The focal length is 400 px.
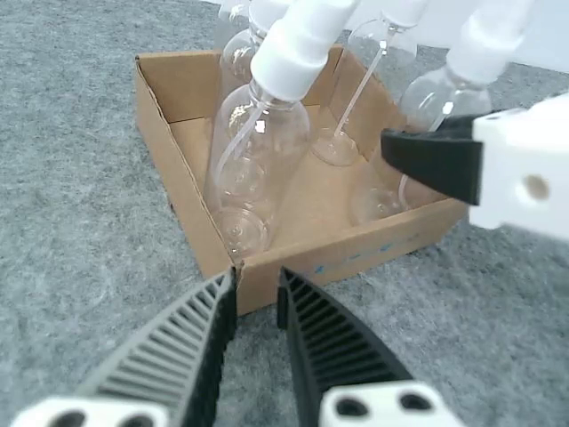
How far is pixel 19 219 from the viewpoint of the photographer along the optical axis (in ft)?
0.67

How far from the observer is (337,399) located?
76 millimetres

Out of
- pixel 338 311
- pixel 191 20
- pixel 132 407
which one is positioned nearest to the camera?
pixel 132 407

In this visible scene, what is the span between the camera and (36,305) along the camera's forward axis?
0.596ft

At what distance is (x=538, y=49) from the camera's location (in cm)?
50.0

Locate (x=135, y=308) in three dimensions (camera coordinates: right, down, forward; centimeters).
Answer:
(-6.9, 4.3, 18.8)

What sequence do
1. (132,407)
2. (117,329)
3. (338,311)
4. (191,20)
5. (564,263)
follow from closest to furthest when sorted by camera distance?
1. (132,407)
2. (338,311)
3. (117,329)
4. (564,263)
5. (191,20)

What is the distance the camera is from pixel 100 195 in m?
0.22

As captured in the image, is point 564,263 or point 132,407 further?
point 564,263

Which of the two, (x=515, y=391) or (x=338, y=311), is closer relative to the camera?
(x=338, y=311)

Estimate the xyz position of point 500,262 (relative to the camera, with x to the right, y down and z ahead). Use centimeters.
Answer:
(13.7, 2.9, 25.5)

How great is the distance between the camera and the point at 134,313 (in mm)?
186

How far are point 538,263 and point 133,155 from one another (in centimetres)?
26.3

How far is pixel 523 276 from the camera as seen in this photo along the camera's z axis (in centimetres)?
25.2

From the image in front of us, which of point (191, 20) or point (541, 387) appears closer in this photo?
point (541, 387)

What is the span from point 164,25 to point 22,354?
0.27 metres

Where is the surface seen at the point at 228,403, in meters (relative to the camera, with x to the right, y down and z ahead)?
(-0.023, 0.079, 0.171)

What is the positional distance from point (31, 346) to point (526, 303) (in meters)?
0.26

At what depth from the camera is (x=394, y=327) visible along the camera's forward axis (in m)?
0.21

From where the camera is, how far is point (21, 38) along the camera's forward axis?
28.0cm

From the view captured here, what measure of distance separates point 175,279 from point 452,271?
0.531 ft

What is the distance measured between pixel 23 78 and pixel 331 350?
27.0cm

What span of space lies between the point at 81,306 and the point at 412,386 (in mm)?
158
